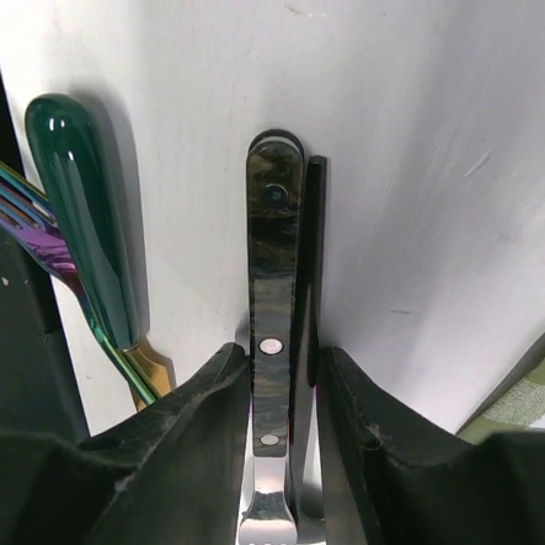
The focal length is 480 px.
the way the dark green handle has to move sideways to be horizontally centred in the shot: right.
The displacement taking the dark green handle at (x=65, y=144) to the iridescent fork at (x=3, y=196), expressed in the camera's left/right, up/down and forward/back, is 24 millimetres to the left, 7 millimetres down and 19 millimetres forward.
